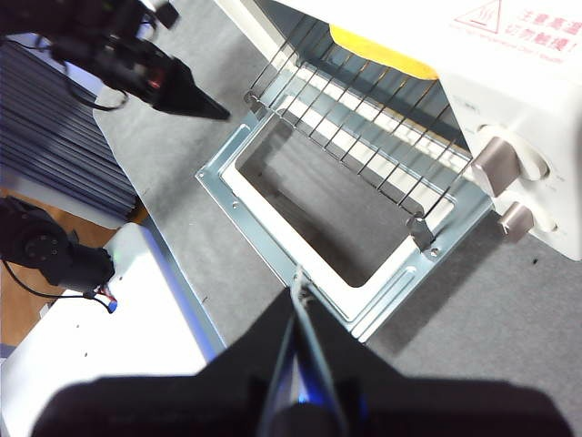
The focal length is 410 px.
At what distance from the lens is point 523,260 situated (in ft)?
1.028

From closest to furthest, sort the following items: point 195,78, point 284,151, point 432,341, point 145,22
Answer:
point 432,341 → point 145,22 → point 284,151 → point 195,78

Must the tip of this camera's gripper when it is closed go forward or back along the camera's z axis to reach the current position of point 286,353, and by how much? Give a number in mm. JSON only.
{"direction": "back", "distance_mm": 37}

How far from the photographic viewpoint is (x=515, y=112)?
15.9 centimetres

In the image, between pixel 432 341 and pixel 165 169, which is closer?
pixel 432 341

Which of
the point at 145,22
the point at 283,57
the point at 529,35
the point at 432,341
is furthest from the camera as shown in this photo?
the point at 283,57

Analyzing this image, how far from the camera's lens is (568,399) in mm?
270

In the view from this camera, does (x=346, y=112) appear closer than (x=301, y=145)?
Yes

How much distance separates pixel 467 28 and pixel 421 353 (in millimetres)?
246

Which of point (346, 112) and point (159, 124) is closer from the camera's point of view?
point (346, 112)

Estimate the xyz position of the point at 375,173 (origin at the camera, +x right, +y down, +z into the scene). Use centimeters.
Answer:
(7.6, -4.3, 40.8)

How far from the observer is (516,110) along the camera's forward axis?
6.20 inches

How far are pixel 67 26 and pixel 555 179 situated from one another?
0.395 m

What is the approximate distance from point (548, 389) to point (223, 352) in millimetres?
279

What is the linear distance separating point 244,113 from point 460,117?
1.280 ft

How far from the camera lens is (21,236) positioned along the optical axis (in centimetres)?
46.8

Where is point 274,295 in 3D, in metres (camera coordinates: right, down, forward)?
(-0.025, 0.081, 0.422)

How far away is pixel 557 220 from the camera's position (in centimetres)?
22.8

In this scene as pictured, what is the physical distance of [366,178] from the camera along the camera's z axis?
412 millimetres

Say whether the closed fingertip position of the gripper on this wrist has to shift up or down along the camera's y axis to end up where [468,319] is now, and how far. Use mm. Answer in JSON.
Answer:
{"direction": "down", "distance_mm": 53}

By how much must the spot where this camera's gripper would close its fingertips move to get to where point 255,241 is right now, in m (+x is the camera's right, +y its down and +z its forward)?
(-0.045, 0.000, 0.299)

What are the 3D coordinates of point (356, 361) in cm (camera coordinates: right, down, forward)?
(1.2, 3.0, 8.4)

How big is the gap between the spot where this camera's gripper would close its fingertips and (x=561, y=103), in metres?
0.111

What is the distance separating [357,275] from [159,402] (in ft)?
1.098

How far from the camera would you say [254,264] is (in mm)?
450

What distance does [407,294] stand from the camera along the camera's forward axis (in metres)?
0.339
